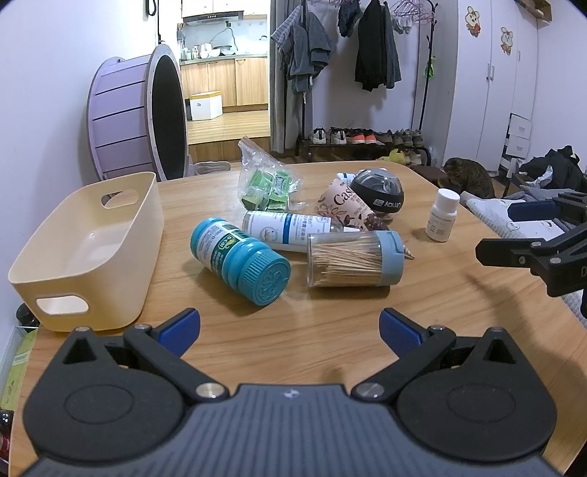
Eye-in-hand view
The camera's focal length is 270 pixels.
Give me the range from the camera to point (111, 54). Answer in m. Depth: 1.01m.
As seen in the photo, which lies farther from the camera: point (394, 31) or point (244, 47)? Point (244, 47) lies farther out.
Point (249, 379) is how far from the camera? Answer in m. Roughly 0.17m.
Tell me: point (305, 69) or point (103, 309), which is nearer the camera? Point (103, 309) is nearer the lens.
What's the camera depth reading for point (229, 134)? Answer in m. About 2.18m.
